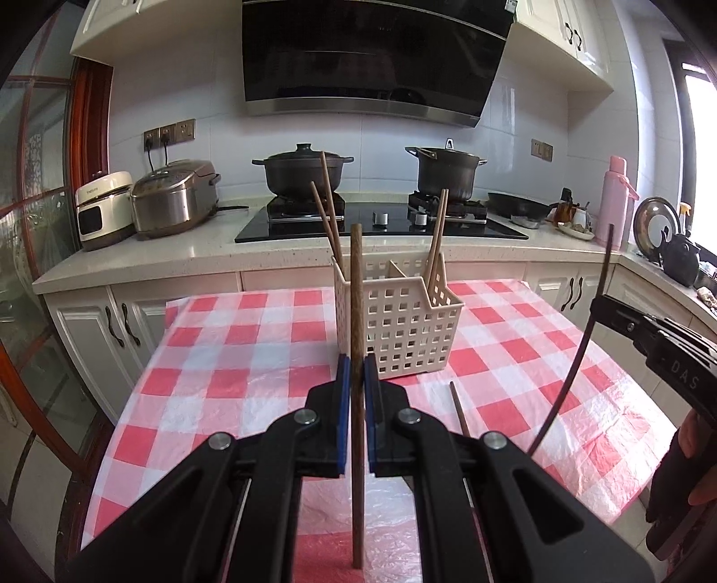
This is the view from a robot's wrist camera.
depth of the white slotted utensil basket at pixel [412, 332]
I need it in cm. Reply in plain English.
Around 32 centimeters.
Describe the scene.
A black gripper holds a chopstick upright in front of a pale slotted basket on a table with a red-and-white checked cover. More chopsticks stand in the basket, and another gripper at the right holds one too. Behind the table, a counter holds cookers, dark pots on a stove and a pink flask, with a black range hood above.
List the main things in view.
Chopsticks, slotted basket, checked tablecloth, grippers, pots, stove, range hood, cookers, pink flask, kettle, cabinets
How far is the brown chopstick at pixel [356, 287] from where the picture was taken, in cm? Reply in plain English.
It's about 14 centimeters away.
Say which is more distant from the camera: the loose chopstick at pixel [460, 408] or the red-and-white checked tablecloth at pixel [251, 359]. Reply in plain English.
The red-and-white checked tablecloth is farther.
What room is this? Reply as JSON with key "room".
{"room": "kitchen"}
